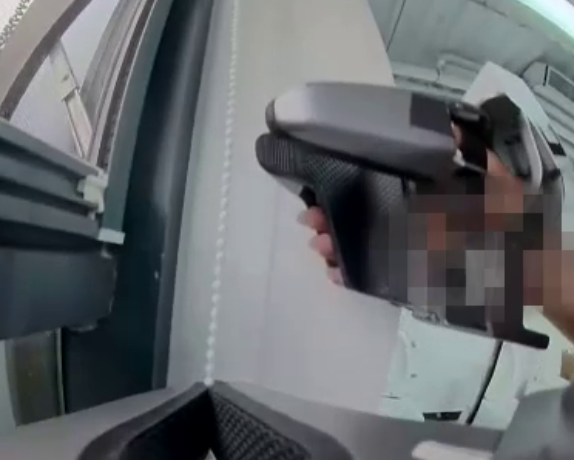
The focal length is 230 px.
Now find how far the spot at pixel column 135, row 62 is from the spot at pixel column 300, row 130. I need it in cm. 20.7
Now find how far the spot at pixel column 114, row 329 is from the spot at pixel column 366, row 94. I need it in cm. 26.1
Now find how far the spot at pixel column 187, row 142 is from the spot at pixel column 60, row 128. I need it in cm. 16.4
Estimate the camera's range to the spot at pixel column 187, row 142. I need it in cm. 23.6
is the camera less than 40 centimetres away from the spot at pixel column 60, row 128 yep
